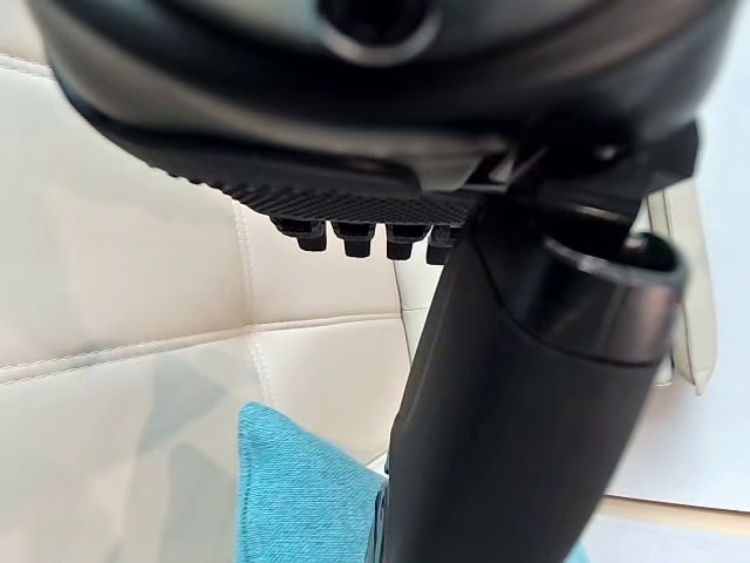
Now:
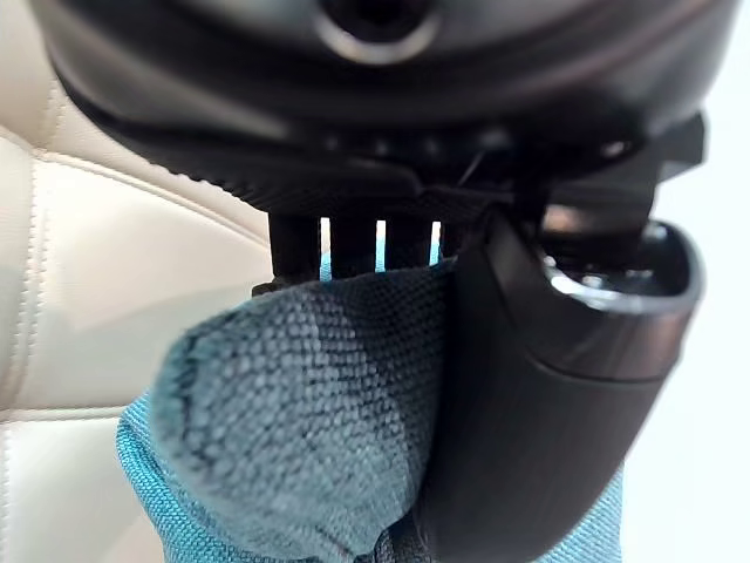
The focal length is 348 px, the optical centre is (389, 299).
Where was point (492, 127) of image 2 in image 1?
on the gripper
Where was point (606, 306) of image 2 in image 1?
moved
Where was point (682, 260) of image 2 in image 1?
on the gripper
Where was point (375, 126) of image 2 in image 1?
on the gripper
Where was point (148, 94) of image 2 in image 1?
on the gripper
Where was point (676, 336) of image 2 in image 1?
on the gripper
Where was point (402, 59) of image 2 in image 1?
on the gripper
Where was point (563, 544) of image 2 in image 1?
out of view
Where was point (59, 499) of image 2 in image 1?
[209, 206]
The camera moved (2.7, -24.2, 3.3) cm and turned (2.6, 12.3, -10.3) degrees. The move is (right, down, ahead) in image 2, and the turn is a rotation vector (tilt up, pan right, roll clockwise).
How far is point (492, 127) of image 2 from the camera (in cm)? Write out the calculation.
In image 1: it moves with the camera, so can't triangulate
Depth ≈ 4.8 cm
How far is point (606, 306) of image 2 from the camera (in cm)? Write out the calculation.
In image 1: it moved, so can't triangulate
Depth ≈ 4.3 cm
